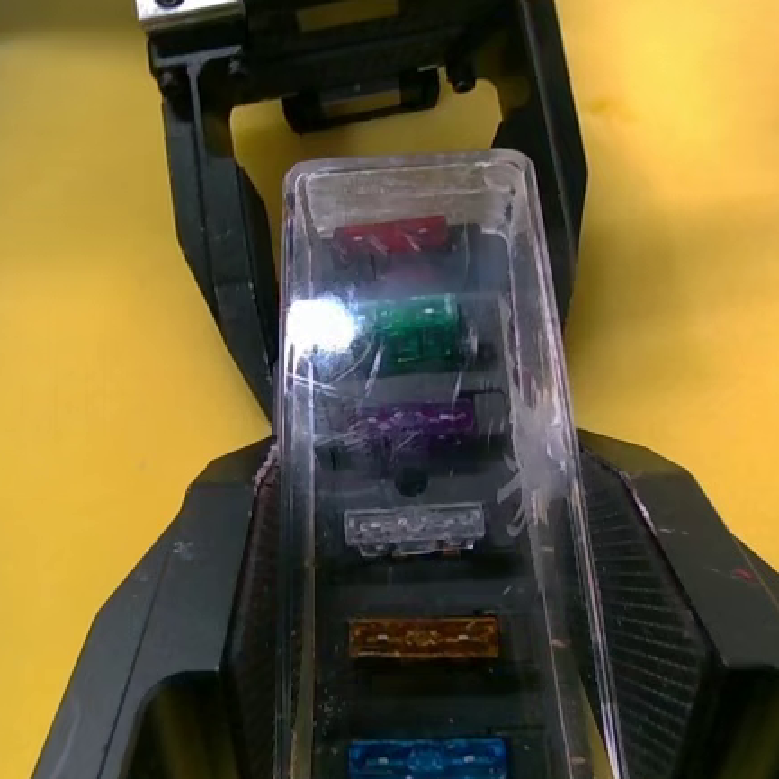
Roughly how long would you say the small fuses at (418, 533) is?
17 millimeters
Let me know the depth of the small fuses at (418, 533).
85 millimeters
